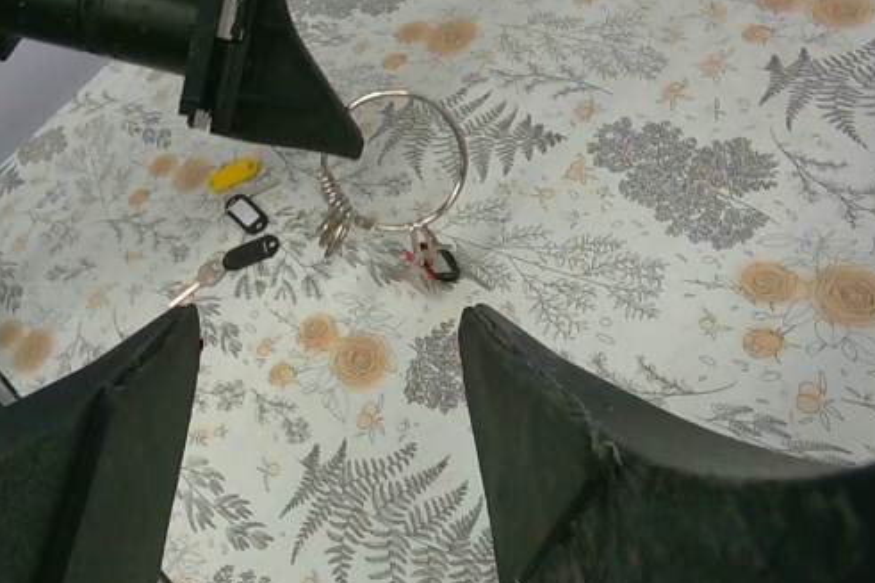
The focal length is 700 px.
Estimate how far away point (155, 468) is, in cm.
11.4
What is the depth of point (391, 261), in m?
0.504
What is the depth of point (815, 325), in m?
0.381
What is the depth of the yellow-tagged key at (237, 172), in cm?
60.9
